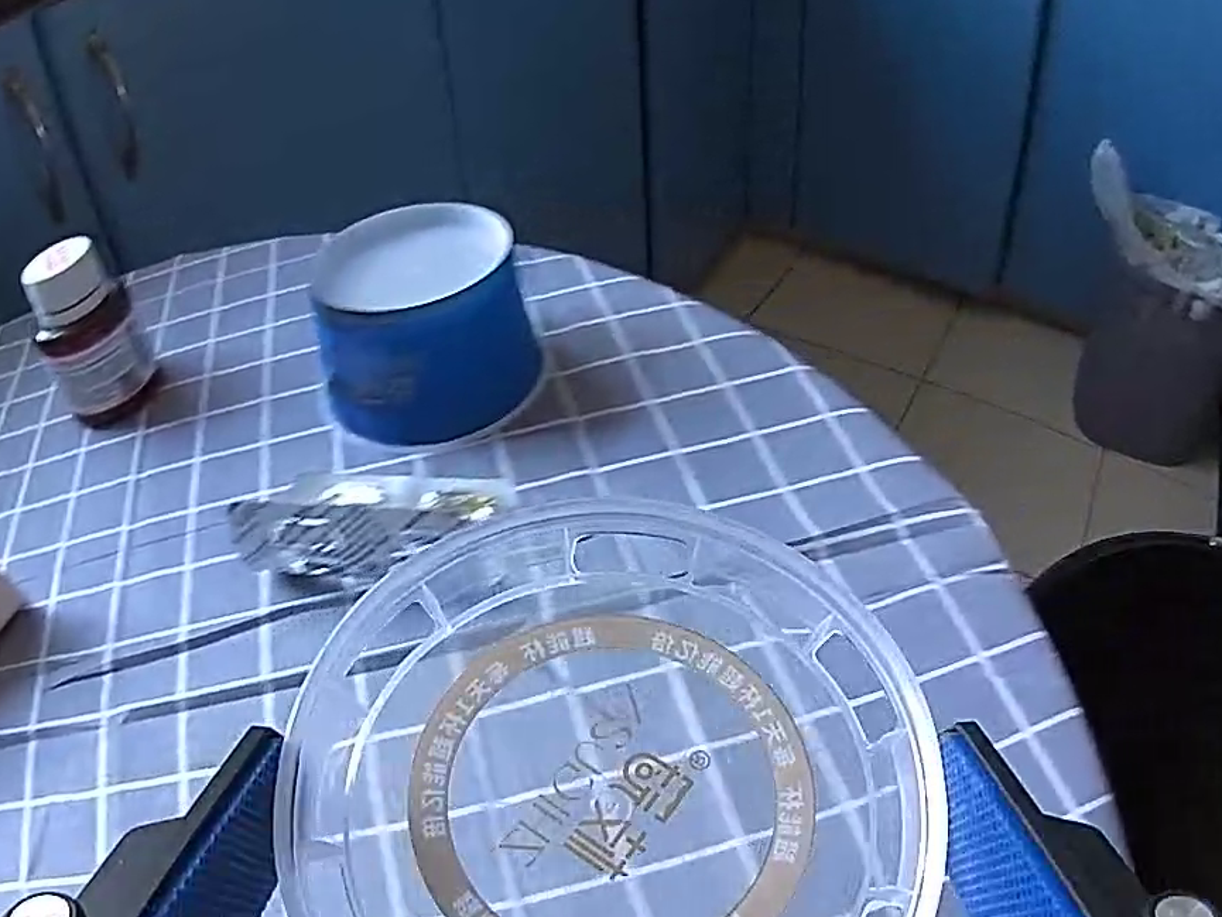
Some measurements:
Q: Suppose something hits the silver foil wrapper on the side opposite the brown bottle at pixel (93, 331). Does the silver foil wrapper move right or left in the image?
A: left
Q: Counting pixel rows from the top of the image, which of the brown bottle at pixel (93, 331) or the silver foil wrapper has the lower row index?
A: the brown bottle
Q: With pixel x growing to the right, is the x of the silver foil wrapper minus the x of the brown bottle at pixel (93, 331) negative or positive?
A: positive
